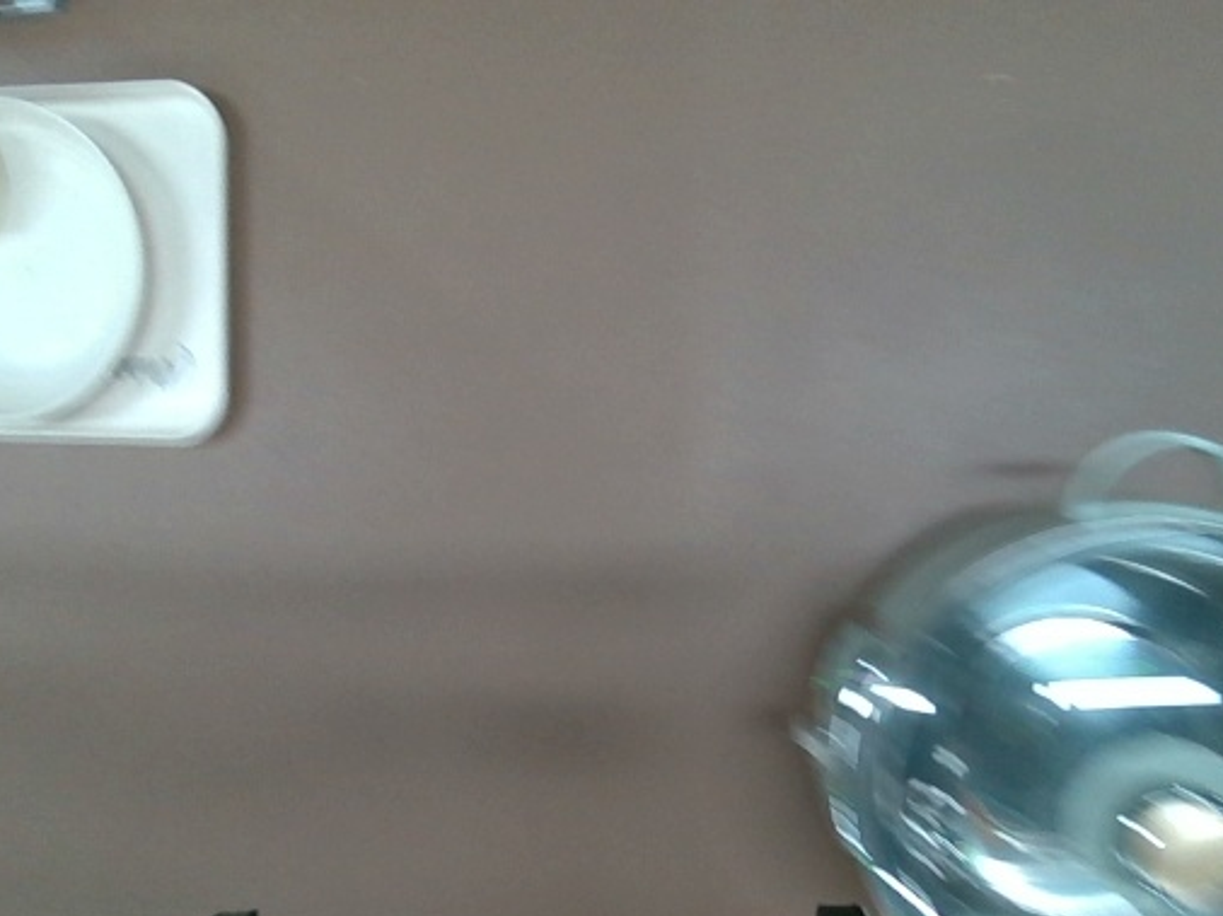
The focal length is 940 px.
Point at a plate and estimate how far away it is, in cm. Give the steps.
Location: (13, 315)
Endpoints: (9, 97), (9, 416)
Apparent size = 416 - 97 = 319 px
True size ≈ 20.2 cm
Distance = focal length · true size / apparent size = 940 · 20.2 / 319 = 59.5 cm
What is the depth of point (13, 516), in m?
0.633
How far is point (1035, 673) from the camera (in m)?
0.487
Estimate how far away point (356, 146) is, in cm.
56.1
